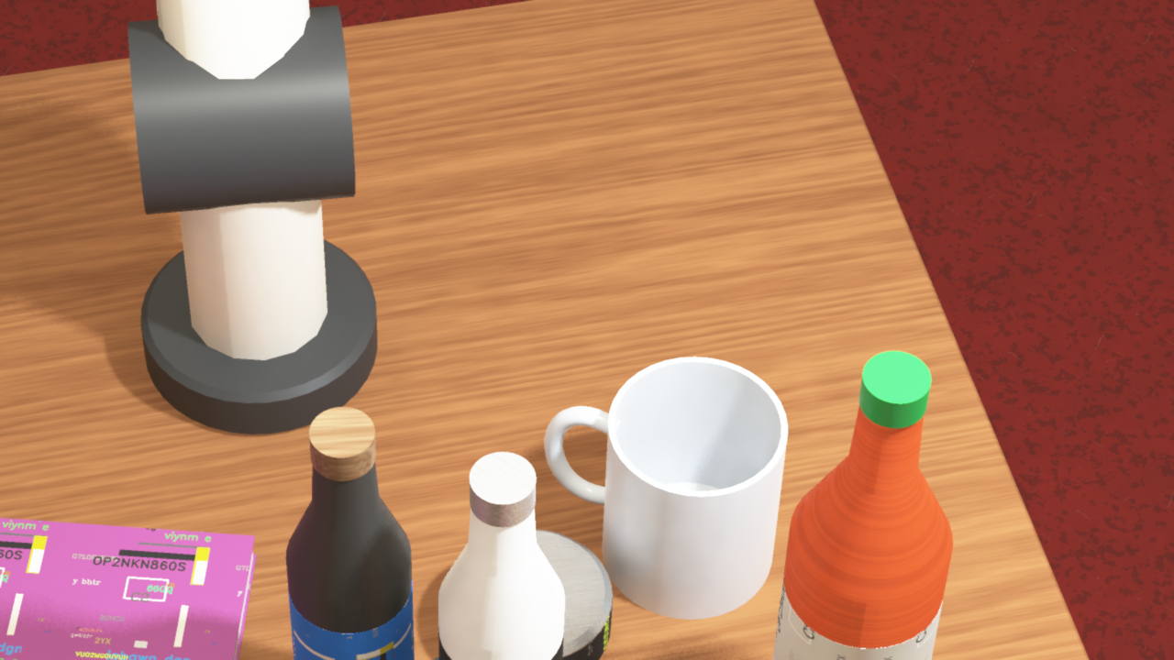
From the look of it, the bottle at column 869, row 536 is 4.5 feet from the camera.
The distance from the camera to the mug at column 692, row 450 is 5.4 feet.
In the comparison between point column 537, row 607 and point column 344, row 258, the closer to the camera is point column 537, row 607.
The camera is separated from point column 871, row 475 by 4.4 feet.
